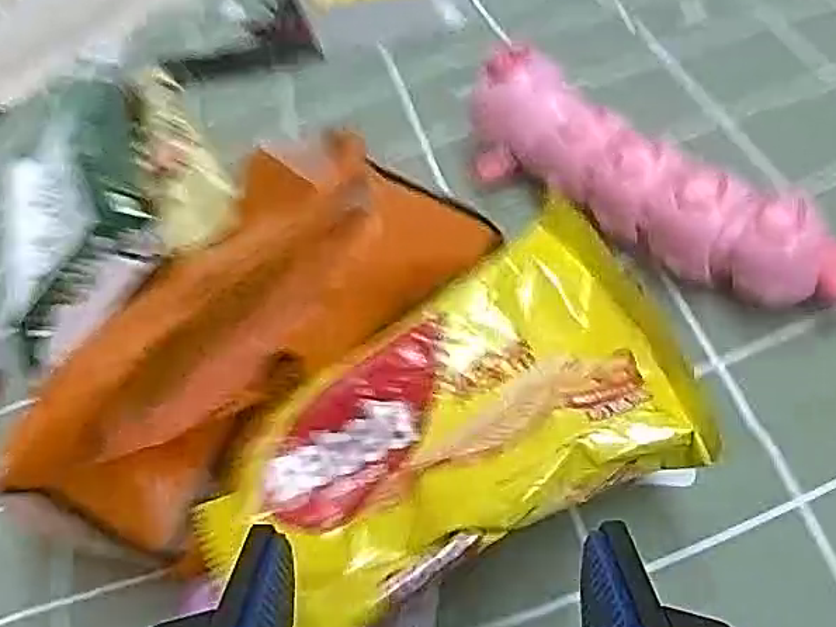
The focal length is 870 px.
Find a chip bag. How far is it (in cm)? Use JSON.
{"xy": [538, 381], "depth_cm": 19.9}
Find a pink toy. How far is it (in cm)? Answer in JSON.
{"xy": [655, 197], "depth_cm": 23.7}
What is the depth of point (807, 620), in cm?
16.8
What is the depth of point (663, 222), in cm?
23.5
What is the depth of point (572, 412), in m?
0.18
